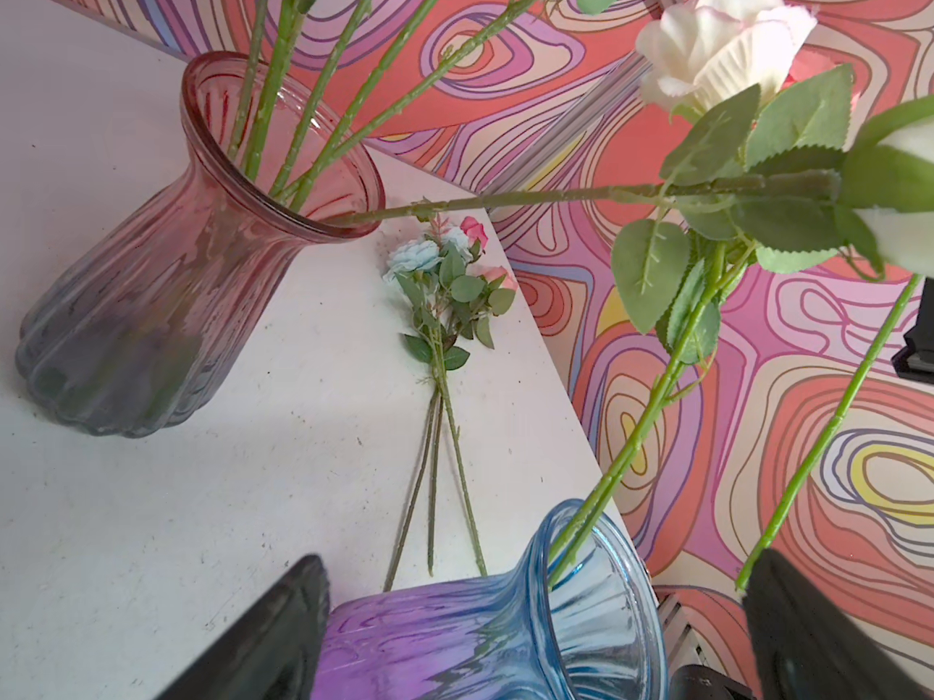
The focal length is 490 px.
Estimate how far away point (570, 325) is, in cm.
88.3
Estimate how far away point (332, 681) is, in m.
0.27
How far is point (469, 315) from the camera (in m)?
0.66
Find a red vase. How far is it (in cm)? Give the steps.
Location: (132, 337)
Opposite edges: (95, 433), (299, 118)
Apparent size = √((299 - 95)² + (433 - 118)²) = 375 px
Physical size ≈ 21.2 cm
Depth = focal length · physical size / apparent size = 490 · 21.2 / 375 = 27.7 cm
